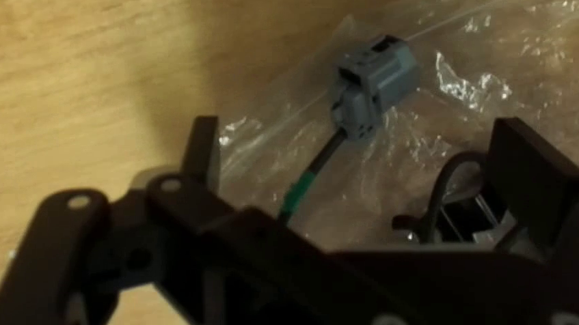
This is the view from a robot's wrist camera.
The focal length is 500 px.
The true width of the boxy gray plug near (377, 68) is 26 mm.
The boxy gray plug near (377, 68) lies at roughly 171 mm from the camera.
The longest measurement of the boxy gray plug near (377, 68) is around 38 mm.
